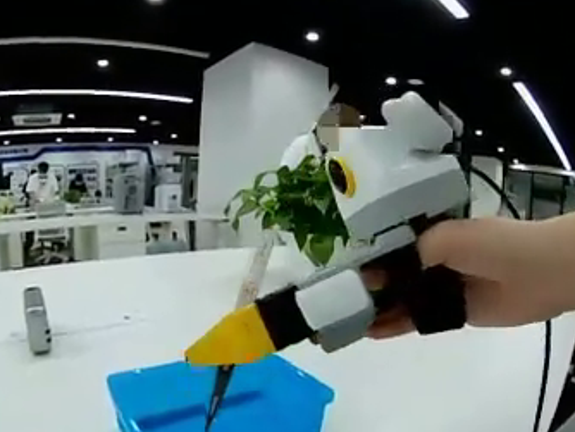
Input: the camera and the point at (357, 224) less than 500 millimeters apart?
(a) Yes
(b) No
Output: (a) Yes
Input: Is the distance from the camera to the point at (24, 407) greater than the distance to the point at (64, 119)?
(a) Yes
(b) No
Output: (b) No
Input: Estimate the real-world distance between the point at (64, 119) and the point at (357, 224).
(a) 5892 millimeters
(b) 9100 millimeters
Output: (a) 5892 millimeters
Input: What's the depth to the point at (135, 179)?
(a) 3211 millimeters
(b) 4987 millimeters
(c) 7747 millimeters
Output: (a) 3211 millimeters
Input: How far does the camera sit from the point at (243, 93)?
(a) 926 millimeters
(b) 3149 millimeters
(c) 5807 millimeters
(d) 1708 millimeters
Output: (b) 3149 millimeters
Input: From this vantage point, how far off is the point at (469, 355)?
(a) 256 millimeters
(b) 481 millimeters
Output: (b) 481 millimeters
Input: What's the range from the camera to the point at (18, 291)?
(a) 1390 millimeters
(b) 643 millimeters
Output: (b) 643 millimeters
